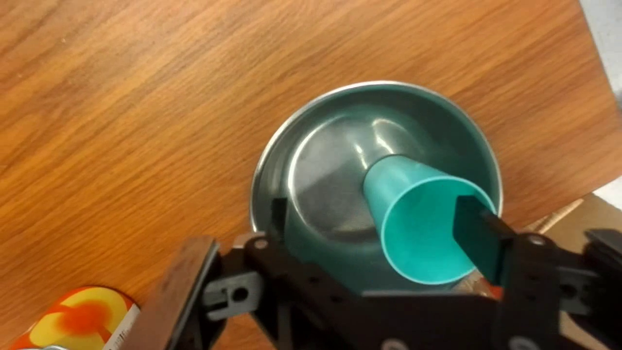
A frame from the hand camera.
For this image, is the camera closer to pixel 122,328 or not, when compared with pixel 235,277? No.
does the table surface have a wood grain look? Yes, it has a visible wood grain.
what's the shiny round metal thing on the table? a metal bowl
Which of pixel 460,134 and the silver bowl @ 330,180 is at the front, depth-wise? pixel 460,134
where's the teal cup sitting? in the metal bowl
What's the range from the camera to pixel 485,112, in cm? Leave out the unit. 21.0
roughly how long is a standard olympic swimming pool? 50 metres
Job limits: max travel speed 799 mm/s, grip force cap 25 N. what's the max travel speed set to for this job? The max travel speed is 799 mm/s.
